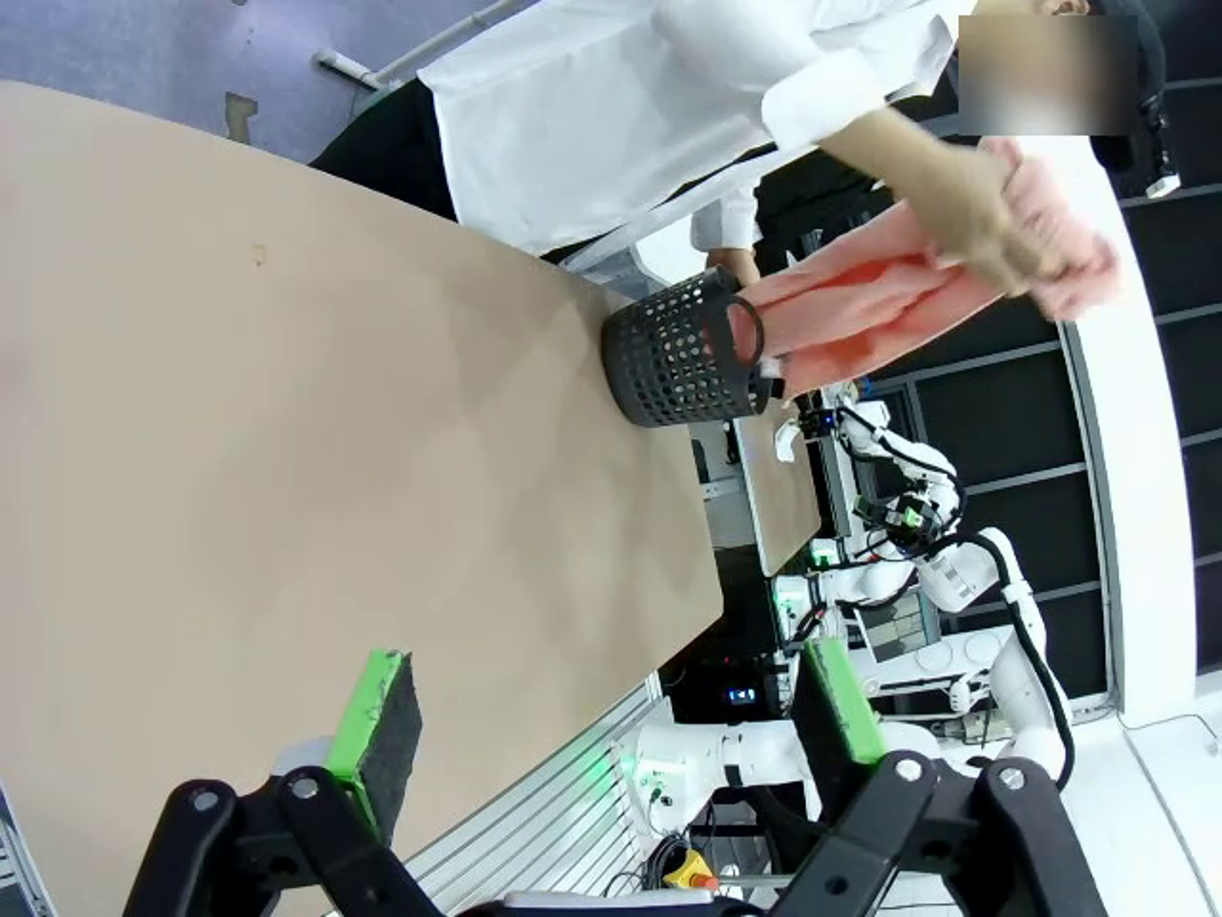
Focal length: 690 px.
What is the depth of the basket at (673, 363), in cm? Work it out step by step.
Physical span ≈ 19.5 cm
Edges: (664, 291), (706, 418)
Span in the image = √((706 − 664)² + (418 − 291)²) = 134 px
Distance from the camera = focal length × physical span ÷ span in the image = 690 × 19.5 ÷ 134 = 100.4 cm
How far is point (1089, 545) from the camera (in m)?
3.940
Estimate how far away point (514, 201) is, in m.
0.795
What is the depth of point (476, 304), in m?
0.745
